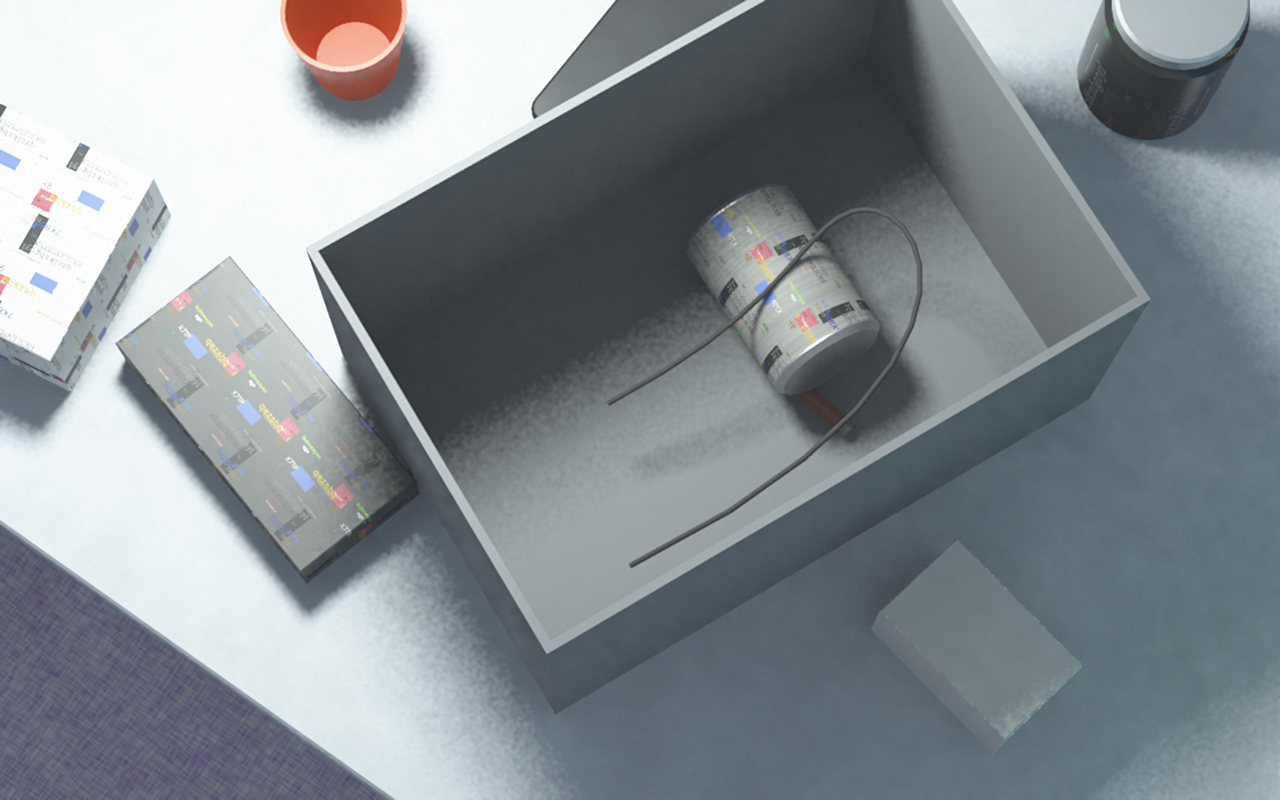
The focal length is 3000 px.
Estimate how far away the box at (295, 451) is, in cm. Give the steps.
Real size ≈ 18.6 cm
Endpoints: (172, 299), (364, 536)
Size in pixels = sqrt((364 - 172)^2 + (536 - 299)^2) = 305 px
Depth = focal length * real size / size in pixels = 3000 * 18.6 / 305 = 183.0 cm
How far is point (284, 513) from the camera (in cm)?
178.1
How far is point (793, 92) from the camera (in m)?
1.86
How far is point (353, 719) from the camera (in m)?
1.79
